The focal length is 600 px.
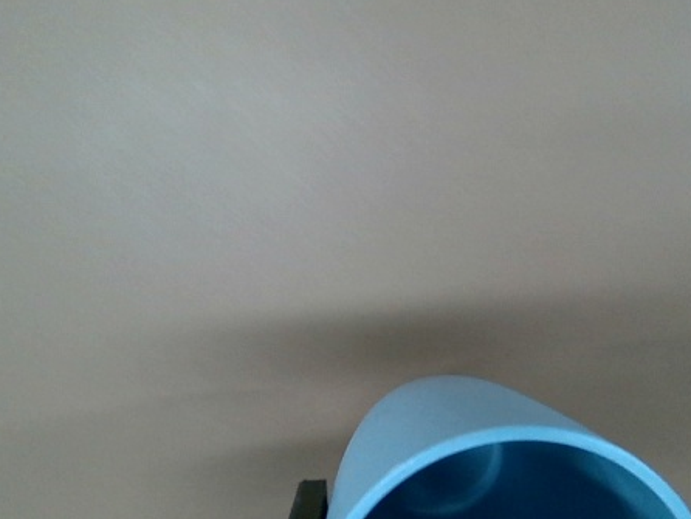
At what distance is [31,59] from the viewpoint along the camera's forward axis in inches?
10.35

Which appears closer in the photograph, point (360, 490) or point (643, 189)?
point (360, 490)

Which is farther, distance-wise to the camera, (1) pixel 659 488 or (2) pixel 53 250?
(2) pixel 53 250

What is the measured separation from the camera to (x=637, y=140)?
27.6cm

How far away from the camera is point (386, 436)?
0.506ft

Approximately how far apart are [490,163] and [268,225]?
0.105 m

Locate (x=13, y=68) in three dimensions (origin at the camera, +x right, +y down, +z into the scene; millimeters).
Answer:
(-141, -81, 263)

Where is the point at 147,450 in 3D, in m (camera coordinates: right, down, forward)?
(-0.092, 0.089, 0.279)

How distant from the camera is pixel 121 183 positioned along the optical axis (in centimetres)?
26.9

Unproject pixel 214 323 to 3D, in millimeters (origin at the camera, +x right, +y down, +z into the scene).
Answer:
(-60, 29, 276)

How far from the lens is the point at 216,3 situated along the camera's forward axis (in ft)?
0.868

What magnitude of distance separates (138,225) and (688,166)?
255 millimetres

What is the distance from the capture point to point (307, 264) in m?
0.276

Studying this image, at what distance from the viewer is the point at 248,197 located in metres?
0.272

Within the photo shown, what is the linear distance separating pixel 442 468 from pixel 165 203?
16.4 cm

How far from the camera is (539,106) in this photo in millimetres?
274

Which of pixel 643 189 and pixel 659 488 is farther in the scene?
pixel 643 189

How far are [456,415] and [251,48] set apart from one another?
19.2 cm

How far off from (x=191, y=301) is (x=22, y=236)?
0.078 m

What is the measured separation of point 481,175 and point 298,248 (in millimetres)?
90

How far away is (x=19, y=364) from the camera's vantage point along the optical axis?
273 millimetres
